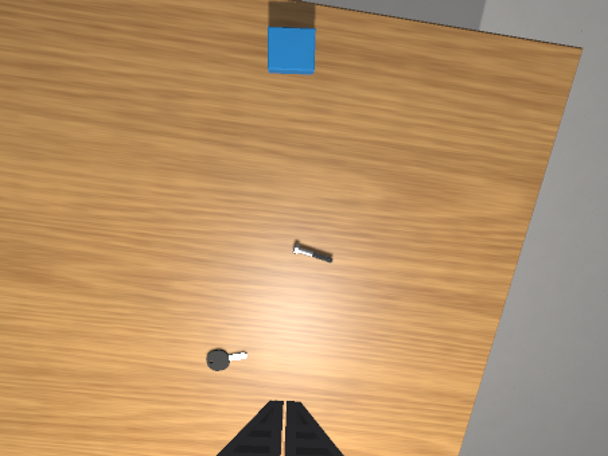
- Find the distance between the spot at pixel column 365, row 81 and the block near column 291, row 50.
- approximately 76 mm
- How far back from the lens is the key near column 222, row 359?
- approximately 414 mm
- Depth to the bolt near column 311, row 253, please.
- approximately 381 mm
- does the spot at pixel column 190, row 195 sit closer to the lens than the block near column 291, row 50 does
- no
- Can you tell how far the spot at pixel column 462, row 250 is from the camera?
- approximately 393 mm
- Of the spot at pixel column 587, row 262 and the spot at pixel column 162, row 390, which sits deeper in the scene?
- the spot at pixel column 587, row 262
- How much distance lies between the bolt near column 311, row 253 and the key near column 222, row 359, point to point?
- approximately 158 mm
- Which is more close to camera, the spot at pixel column 589, row 389 or the spot at pixel column 456, row 292?
- the spot at pixel column 456, row 292
